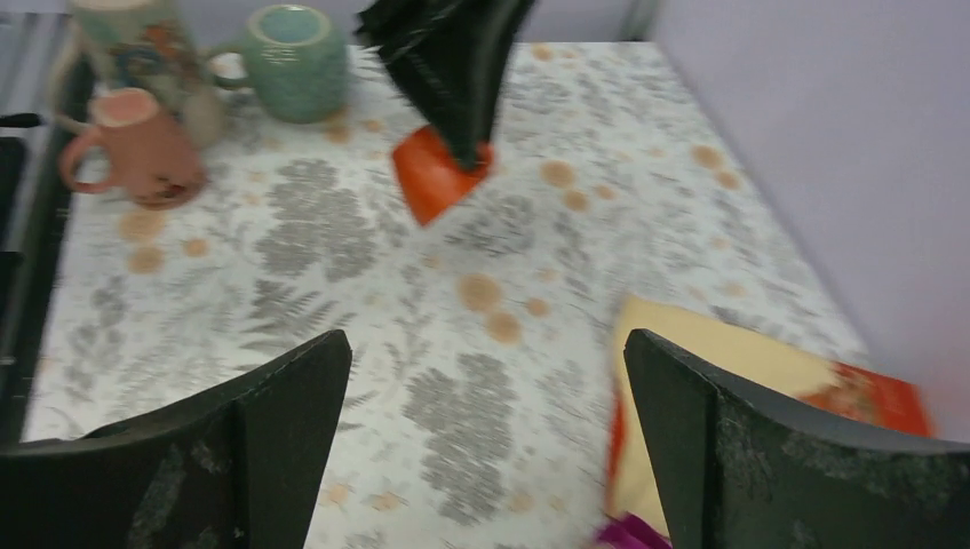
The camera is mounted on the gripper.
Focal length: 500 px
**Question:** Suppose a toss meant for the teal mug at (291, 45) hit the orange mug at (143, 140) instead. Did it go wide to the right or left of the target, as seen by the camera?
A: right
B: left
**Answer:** B

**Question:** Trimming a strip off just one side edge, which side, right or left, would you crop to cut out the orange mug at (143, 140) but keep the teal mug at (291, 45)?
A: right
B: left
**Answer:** B

